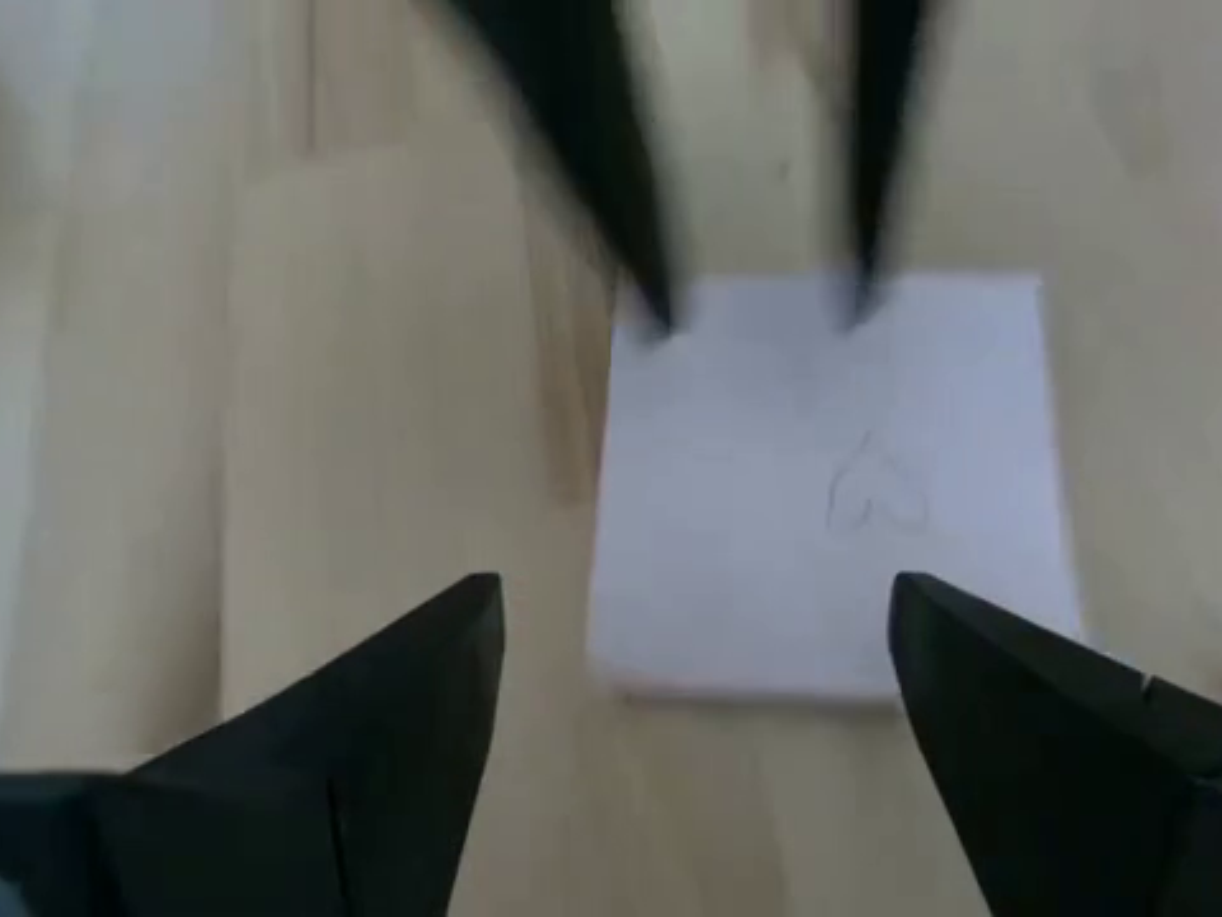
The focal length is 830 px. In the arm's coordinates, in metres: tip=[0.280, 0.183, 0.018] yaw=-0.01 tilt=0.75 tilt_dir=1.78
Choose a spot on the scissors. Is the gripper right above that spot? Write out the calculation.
Scissors: at (551, 39)
Where the gripper would land: (715, 641)
Gap right in the picture ≈ -0.012 m
Gap up in the picture ≈ 0.064 m
Picture right, in the arm's axes = (cos(yaw), sin(yaw)) = (cos(-0.01), sin(-0.01)) = (1.000, -0.010)
Picture up, in the arm's axes = (-sin(yaw), cos(yaw)) = (0.010, 1.000)
Move = gap right × picture right + gap up × picture up = -0.012 × (1.000, -0.010) + 0.064 × (0.010, 1.000) = (-0.011, 0.064) m
New position = tip + move = (0.280, 0.183) + (-0.011, 0.064) = (0.269, 0.247) m
Distance to move = √((-0.011)² + 0.064²) = 0.065 m
Lined up (within 0.02 m)? 0.065 ≥ 0.02, so no
